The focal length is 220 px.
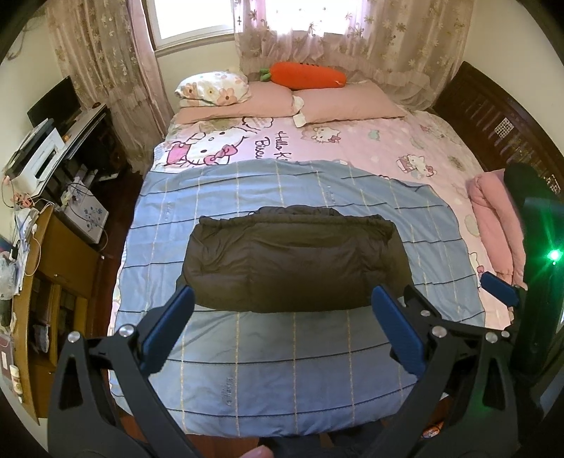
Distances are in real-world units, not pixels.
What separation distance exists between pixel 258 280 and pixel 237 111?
916 mm

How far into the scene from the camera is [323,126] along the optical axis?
100.4cm

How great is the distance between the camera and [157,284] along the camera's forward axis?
55.9cm

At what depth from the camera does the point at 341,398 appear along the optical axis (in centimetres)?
40.1

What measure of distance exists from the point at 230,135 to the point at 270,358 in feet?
3.070

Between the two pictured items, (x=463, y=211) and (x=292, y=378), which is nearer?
(x=292, y=378)

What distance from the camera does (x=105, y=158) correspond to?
1217 millimetres

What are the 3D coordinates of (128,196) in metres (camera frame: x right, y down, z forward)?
(-1.265, -0.240, 1.439)

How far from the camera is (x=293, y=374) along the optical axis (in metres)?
0.445

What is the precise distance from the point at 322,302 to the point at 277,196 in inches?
16.08

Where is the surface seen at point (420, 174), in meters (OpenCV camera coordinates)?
(0.638, -0.238, 0.834)

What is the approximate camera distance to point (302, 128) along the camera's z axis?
995mm

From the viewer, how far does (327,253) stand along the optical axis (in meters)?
0.500

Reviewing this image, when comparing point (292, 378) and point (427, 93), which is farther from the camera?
point (427, 93)

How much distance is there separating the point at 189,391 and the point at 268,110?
48.09 inches

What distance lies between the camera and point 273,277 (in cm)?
47.3

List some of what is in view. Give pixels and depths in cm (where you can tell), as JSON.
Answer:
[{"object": "dark brown puffy jacket", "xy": [294, 262], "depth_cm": 48.5}, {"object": "blue checked sheet", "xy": [282, 356], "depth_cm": 47.1}, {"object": "printer", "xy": [35, 155]}]

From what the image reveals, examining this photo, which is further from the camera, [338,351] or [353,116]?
[353,116]
